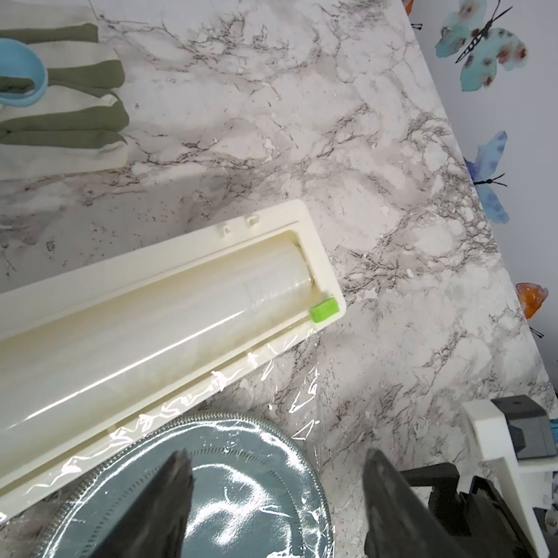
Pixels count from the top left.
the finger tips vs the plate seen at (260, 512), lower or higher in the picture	higher
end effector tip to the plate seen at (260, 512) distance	21 centimetres
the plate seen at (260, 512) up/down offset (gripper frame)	down 19 centimetres
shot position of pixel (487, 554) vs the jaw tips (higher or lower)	lower
